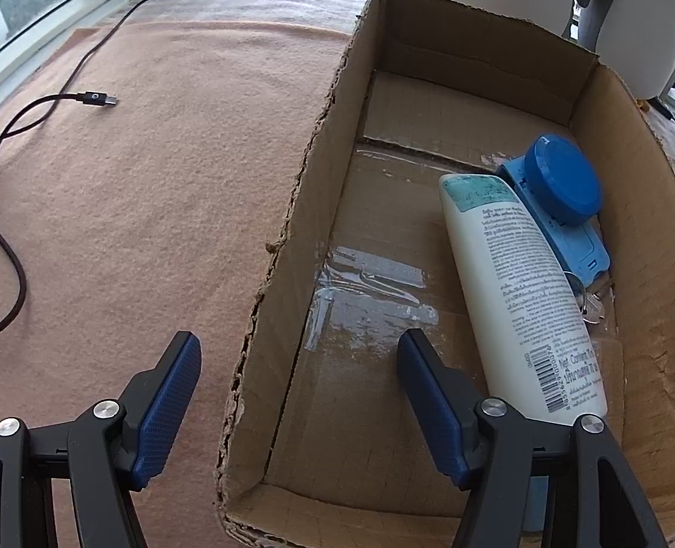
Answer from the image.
The z-distance from the camera to pixel column 403, row 225 is 15.8 cm.
In this photo, of pixel column 152, row 488 and pixel column 582, row 157, the more distant one is pixel column 582, row 157.
Measured in 3D, the distance from pixel column 387, row 276 to pixel column 536, row 429 is 8.5 cm.
Of pixel column 173, row 254 and pixel column 536, row 429, nearest the camera position is pixel column 536, row 429.
In camera coordinates, pixel column 387, row 276 has a depth of 14.5 cm.
The direct distance between pixel column 173, row 254 and pixel column 582, row 157 works out to 21.5 cm.
From where the picture was taken, pixel column 56, row 401 is about 11.0 cm away.
